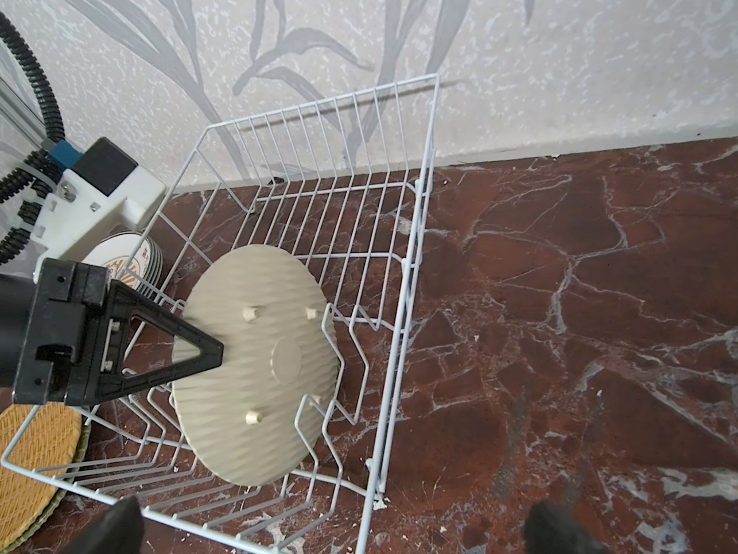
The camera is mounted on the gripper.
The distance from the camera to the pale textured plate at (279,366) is 12.2 inches.
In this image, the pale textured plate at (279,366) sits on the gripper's left.
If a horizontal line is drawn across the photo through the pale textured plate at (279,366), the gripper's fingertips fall below it.
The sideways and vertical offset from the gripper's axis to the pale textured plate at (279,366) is 1.7 inches left and 3.8 inches down.
